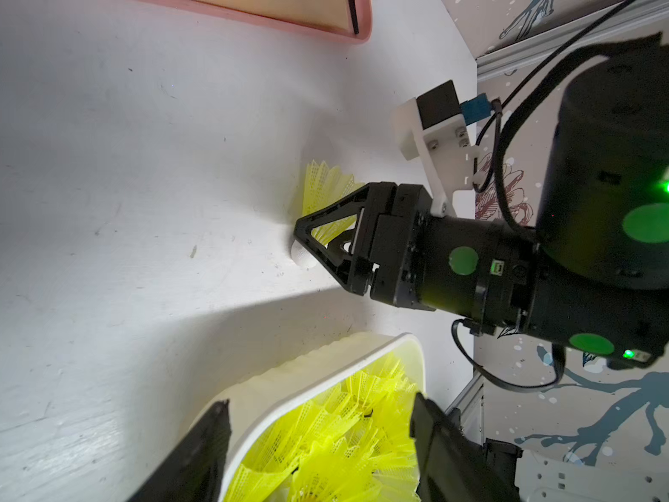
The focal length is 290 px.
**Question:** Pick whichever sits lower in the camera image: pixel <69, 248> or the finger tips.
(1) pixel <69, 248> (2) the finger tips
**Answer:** 2

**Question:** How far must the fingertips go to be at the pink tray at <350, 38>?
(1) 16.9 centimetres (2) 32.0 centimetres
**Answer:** 2

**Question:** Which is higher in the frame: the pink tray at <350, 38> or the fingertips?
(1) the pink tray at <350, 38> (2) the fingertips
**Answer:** 1

